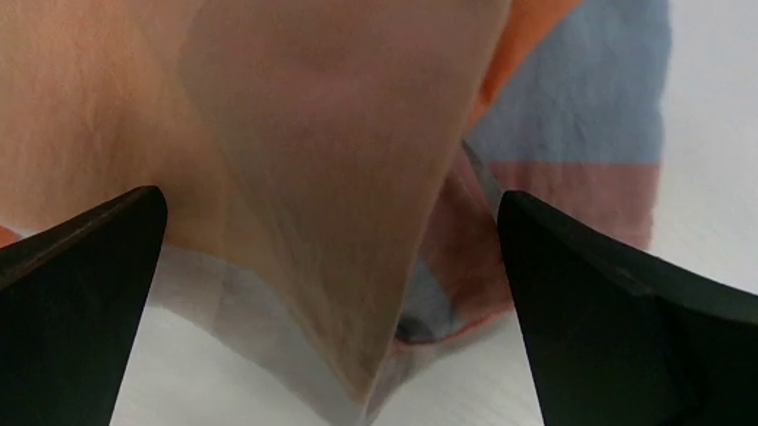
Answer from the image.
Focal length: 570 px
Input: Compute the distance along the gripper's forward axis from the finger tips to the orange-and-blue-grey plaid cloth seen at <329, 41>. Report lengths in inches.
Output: 1.3 inches
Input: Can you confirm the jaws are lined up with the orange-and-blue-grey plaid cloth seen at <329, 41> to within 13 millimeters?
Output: no
